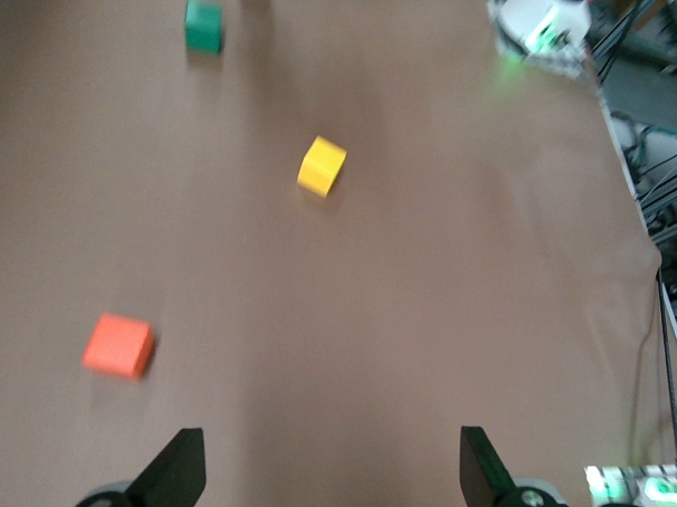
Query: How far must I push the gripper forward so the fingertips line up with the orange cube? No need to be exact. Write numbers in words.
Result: Twenty-eight centimetres.
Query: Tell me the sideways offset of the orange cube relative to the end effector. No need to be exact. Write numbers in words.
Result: Twenty-four centimetres to the left.
